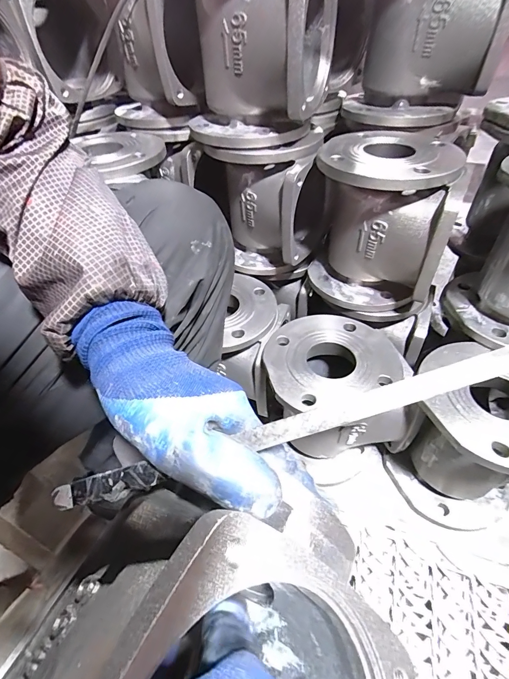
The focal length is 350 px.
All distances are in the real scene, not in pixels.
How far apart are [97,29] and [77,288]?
61.8 centimetres

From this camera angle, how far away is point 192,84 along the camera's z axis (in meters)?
0.533

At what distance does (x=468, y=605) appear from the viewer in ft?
0.909

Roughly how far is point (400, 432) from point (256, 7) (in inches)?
21.26

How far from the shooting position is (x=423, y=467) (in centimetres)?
49.2

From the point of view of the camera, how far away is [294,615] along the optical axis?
7.87 inches

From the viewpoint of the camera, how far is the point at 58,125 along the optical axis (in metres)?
0.248

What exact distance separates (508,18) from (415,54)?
13.3 cm

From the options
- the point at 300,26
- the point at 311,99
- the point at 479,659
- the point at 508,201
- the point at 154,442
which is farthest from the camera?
the point at 508,201

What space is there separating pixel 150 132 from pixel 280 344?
15.61 inches

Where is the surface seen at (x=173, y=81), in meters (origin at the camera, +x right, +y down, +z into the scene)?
(-0.114, -0.362, 0.487)

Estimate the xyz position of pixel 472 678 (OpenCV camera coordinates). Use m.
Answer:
(0.156, 0.243, 0.249)

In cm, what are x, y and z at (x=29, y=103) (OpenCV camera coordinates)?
(-14.9, -15.6, 23.0)

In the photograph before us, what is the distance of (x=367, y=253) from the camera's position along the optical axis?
48.2cm

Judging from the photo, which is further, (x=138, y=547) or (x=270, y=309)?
(x=270, y=309)

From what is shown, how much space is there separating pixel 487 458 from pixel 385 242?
0.906 feet

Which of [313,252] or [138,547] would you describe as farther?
[313,252]

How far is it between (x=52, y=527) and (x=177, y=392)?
48.7cm

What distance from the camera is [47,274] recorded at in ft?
0.701

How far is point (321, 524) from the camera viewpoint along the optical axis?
0.594ft

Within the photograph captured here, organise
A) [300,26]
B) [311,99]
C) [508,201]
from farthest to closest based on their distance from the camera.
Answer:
[508,201] > [311,99] > [300,26]

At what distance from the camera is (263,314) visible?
1.731 feet
